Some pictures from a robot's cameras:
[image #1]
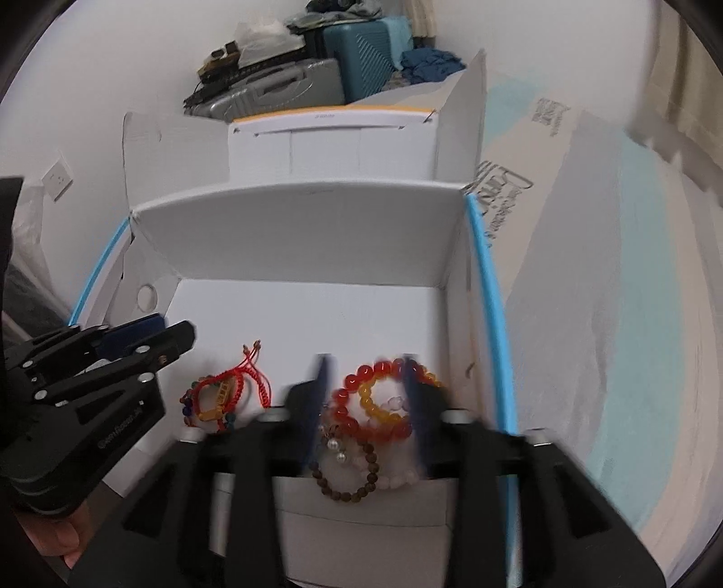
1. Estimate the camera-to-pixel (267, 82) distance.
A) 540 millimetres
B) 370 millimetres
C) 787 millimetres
A
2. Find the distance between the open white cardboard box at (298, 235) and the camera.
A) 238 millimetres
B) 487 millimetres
A
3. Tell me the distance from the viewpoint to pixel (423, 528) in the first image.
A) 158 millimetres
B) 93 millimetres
A
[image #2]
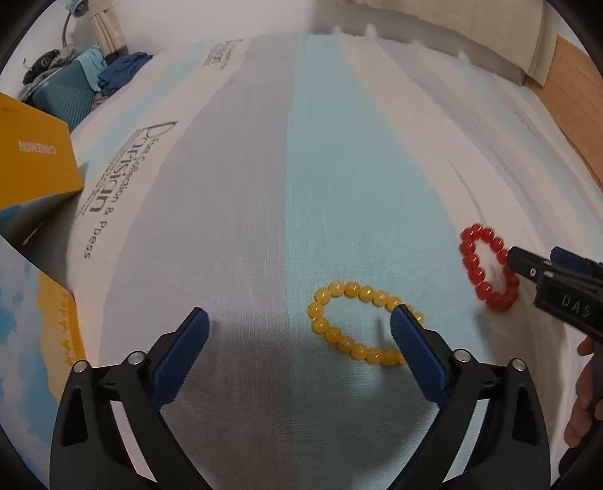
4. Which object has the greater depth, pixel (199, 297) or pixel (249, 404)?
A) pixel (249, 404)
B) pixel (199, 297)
B
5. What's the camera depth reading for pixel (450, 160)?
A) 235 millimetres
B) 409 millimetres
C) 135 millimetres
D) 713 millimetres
A
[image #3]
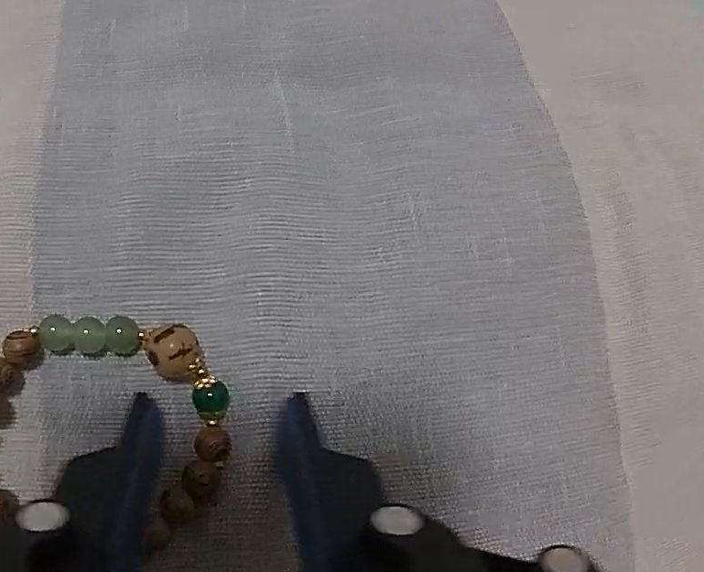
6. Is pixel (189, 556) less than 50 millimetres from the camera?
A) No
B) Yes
A
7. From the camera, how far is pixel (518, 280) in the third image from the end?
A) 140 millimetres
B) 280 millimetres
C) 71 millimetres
B
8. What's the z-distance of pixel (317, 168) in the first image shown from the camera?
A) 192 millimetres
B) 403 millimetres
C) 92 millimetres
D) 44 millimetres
B
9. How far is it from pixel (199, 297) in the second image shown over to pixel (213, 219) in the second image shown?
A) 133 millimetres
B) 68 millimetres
B
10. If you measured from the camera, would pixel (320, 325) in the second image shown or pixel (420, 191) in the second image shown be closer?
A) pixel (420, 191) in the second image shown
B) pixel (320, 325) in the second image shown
B
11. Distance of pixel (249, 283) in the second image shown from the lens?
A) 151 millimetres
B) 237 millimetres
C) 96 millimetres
A
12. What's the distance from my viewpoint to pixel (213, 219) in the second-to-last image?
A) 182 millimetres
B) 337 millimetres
A
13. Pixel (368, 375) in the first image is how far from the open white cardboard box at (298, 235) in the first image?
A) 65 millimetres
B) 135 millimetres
B
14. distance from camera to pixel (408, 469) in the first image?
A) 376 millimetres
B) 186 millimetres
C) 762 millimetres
B
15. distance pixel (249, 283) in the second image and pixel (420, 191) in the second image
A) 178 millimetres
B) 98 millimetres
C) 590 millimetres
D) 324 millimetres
A
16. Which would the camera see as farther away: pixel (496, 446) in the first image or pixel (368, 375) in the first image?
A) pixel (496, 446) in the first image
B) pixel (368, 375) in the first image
B
